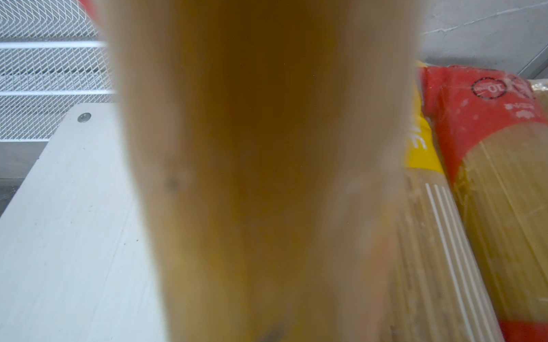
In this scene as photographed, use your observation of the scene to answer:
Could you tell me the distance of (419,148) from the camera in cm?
16.1

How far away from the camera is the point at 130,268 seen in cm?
15.4

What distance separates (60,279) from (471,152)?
290mm

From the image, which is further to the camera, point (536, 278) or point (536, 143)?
point (536, 143)

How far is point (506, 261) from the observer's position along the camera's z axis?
0.438 ft

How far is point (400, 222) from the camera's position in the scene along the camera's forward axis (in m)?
0.137

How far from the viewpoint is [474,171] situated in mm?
158

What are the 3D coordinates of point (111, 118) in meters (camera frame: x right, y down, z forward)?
(-0.157, -0.048, 0.217)

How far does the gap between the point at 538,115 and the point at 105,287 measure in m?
0.310

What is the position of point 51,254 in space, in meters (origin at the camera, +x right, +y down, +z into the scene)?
(-0.154, 0.054, 0.158)

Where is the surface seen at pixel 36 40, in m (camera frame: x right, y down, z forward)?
(-0.286, -0.148, 0.263)

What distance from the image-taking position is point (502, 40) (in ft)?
1.008

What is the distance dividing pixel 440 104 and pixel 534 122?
0.180ft

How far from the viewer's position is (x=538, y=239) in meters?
0.131

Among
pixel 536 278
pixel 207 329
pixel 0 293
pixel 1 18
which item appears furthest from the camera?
pixel 1 18

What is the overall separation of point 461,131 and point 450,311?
0.393ft

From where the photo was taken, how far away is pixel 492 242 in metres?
0.140

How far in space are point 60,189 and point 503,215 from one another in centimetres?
31.2

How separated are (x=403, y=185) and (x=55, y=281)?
232mm

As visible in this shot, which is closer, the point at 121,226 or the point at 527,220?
the point at 527,220

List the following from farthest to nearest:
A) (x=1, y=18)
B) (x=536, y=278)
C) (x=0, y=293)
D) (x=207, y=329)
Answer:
(x=1, y=18)
(x=0, y=293)
(x=536, y=278)
(x=207, y=329)

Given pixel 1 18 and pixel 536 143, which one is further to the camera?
pixel 1 18

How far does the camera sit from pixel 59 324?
0.139 m
